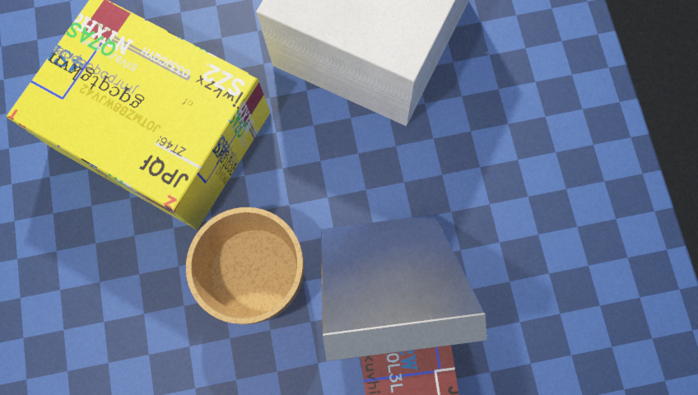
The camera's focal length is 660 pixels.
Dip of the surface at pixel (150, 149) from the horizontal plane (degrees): 0
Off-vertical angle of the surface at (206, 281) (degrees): 9
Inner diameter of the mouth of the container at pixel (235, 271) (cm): 6.1
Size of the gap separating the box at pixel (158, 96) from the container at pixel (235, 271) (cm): 1.3
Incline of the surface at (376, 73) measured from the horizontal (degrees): 90
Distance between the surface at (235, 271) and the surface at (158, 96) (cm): 11.6
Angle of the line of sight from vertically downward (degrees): 14
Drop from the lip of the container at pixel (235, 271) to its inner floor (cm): 3.5
